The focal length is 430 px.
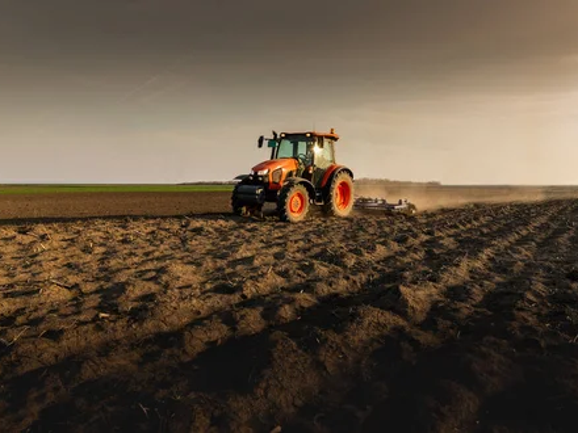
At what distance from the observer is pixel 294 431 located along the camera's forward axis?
273 centimetres

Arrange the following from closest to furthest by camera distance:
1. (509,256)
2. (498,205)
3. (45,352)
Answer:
(45,352) < (509,256) < (498,205)

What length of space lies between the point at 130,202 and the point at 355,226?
753 inches

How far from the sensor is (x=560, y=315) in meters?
4.43

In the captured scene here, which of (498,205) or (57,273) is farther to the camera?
(498,205)

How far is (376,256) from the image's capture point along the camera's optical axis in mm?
7618

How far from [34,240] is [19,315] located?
4.96 m

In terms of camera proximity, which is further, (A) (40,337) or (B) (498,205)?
(B) (498,205)

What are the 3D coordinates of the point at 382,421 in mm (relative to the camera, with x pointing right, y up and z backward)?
(618, -1349, -2778)

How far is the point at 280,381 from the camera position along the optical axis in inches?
129

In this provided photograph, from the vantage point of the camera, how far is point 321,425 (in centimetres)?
277

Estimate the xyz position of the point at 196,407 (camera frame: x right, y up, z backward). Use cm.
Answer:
(-63, -130, -292)

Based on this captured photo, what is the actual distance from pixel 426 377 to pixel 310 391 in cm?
92

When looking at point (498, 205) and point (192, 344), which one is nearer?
point (192, 344)

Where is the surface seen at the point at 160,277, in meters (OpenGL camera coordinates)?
(-1.78, -0.85, -6.00)

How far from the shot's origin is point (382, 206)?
15758mm

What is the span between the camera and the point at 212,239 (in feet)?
31.0

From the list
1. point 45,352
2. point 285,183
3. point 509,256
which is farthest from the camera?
point 285,183

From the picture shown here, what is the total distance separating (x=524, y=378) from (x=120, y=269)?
557 cm

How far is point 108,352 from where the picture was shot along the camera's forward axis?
3.86 m

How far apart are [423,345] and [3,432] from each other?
3228 millimetres

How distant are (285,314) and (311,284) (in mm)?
1145

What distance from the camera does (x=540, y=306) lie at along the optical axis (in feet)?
15.5
